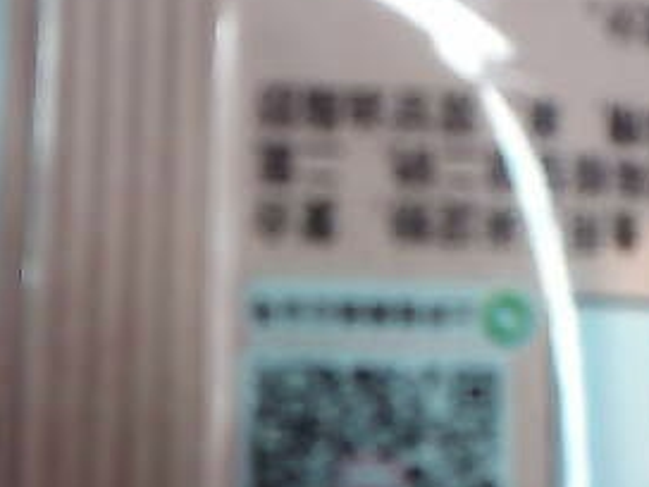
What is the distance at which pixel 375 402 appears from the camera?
0.048 metres

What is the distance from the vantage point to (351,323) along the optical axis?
48 millimetres

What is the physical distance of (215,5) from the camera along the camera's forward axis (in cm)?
4.7

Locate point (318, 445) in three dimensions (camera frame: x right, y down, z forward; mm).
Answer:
(0, 9, 48)

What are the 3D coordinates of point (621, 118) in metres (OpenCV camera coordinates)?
(0.014, -0.006, 0.051)

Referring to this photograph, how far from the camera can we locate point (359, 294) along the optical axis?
0.048 meters

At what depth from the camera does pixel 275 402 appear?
4.8 centimetres

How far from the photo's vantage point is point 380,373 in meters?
0.048

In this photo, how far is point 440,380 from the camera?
4.8cm

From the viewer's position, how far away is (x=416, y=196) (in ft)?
0.157

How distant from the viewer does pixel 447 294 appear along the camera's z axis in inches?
1.89

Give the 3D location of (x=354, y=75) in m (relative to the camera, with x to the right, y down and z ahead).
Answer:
(0.001, -0.007, 0.048)
